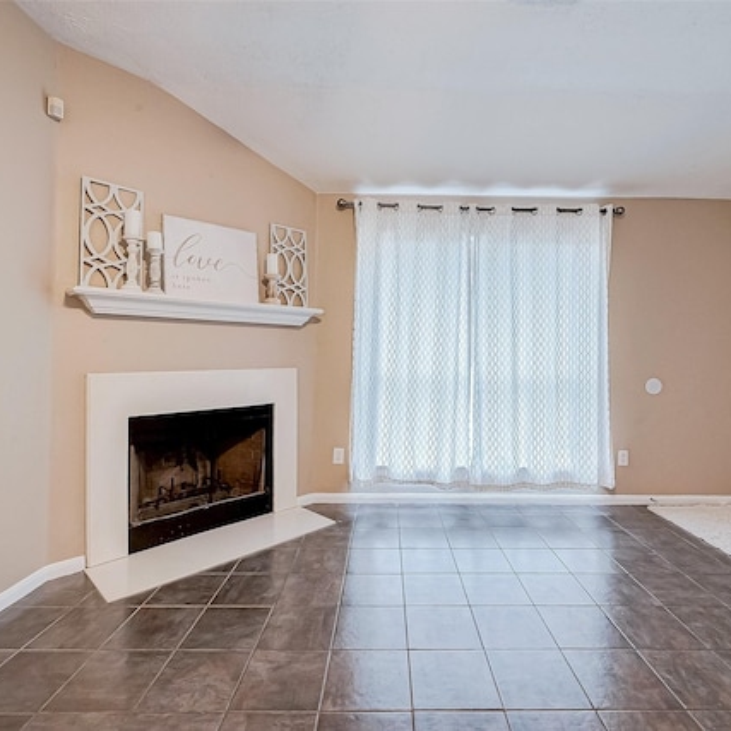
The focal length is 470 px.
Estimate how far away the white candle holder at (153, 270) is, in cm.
244.3
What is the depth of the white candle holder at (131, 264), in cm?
236.3
